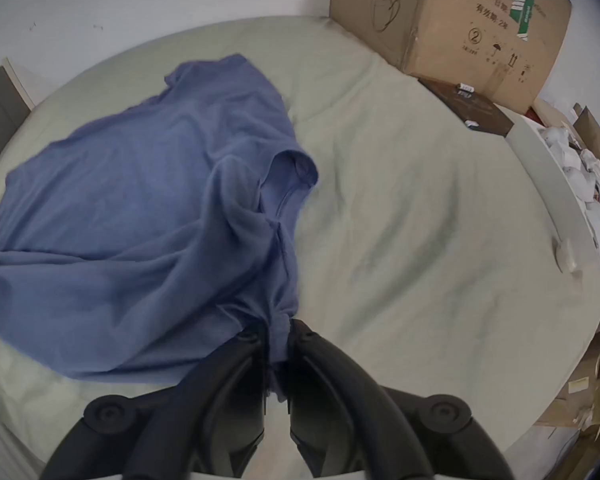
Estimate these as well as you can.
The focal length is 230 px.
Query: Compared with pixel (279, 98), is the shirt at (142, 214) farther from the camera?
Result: No.
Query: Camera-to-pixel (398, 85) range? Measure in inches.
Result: 11.9in.
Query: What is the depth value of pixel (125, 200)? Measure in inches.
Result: 6.8in.
